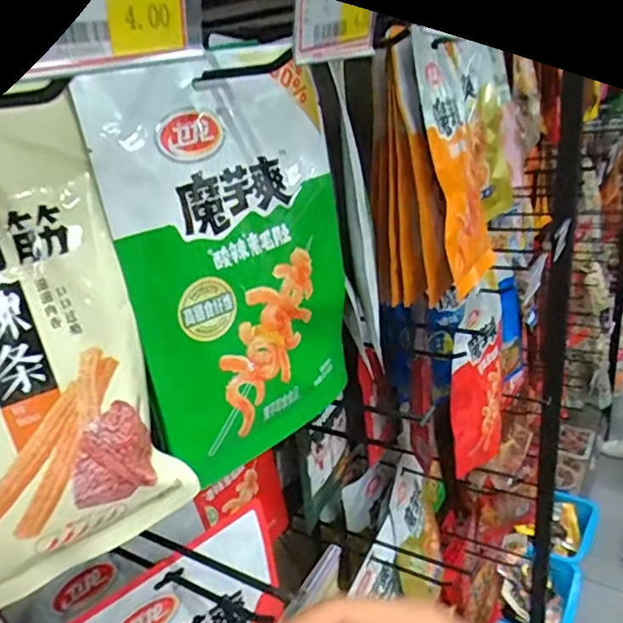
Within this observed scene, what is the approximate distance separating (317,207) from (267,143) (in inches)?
2.37

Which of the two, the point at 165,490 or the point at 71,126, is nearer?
the point at 71,126

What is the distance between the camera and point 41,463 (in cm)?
30.2

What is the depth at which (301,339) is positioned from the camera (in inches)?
16.60

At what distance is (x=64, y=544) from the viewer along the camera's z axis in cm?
32.2

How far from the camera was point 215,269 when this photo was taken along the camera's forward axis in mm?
353

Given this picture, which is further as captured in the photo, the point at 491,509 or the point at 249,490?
the point at 491,509

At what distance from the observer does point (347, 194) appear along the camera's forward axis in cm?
58.5

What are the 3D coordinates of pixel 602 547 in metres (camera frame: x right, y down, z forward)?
(0.784, 0.637, 1.596)

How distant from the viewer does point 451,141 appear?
0.573 metres

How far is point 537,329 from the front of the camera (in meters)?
1.175

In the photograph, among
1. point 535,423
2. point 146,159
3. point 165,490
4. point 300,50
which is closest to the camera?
point 300,50

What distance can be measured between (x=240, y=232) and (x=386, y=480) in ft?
2.219

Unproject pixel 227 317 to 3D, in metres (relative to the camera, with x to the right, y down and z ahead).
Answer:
(-0.051, 0.003, 0.362)

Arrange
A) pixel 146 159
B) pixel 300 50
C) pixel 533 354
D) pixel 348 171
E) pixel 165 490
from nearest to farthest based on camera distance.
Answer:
pixel 300 50
pixel 146 159
pixel 165 490
pixel 348 171
pixel 533 354

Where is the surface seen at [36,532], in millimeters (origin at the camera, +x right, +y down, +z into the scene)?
(-144, 116, 309)

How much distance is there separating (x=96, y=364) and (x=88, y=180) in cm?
9.5

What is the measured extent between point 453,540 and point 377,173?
2.816 ft

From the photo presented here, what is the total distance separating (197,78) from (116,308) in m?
0.138

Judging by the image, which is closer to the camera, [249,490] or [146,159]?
[146,159]

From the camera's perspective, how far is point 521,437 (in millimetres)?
1286

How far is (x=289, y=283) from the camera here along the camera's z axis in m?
0.396

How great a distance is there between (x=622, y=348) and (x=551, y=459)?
1229 millimetres
